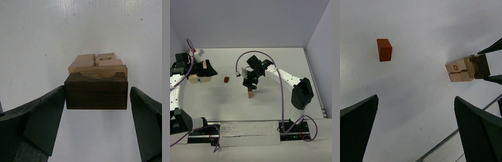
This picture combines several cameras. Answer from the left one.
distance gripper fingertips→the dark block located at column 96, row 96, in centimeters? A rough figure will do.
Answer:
1 centimeter from the fingertips.
